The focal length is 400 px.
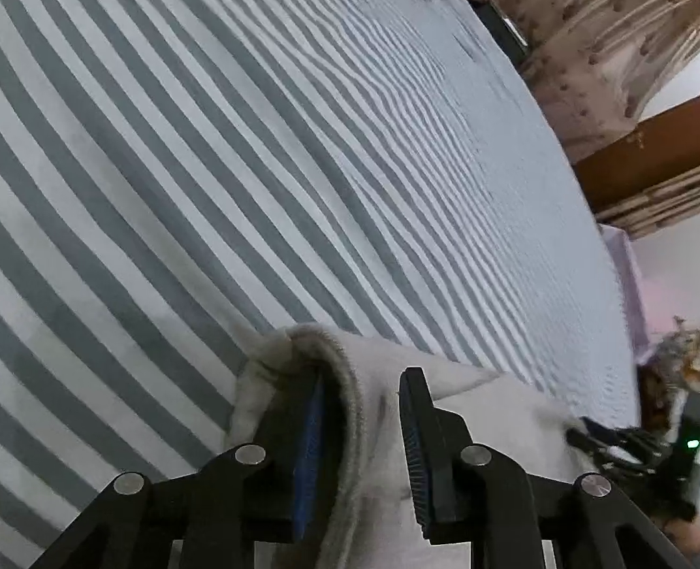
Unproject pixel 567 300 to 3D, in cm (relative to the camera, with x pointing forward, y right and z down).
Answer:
(46.1, 27.5, 2.2)

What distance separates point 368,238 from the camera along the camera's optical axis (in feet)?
0.661

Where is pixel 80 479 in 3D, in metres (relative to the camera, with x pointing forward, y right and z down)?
(0.084, -0.075, 0.055)

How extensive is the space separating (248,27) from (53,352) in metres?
0.180

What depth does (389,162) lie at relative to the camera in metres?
0.232

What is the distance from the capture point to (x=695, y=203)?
8.518ft

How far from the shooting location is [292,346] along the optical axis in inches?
5.06

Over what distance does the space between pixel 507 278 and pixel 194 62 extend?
0.925 ft

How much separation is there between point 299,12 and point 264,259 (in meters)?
0.174

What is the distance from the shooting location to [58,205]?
0.100 m

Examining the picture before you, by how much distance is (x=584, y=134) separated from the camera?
2694 mm

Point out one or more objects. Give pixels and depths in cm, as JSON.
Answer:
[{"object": "brown door", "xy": [665, 144], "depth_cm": 242.6}, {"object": "bed", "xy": [129, 125], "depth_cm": 12.2}]

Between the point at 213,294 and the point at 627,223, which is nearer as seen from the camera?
the point at 213,294

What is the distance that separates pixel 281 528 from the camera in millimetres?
63

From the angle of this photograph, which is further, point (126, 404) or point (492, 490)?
point (126, 404)

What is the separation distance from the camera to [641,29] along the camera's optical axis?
74.74 inches

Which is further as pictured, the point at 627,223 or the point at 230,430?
the point at 627,223

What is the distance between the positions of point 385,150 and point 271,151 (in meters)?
0.091
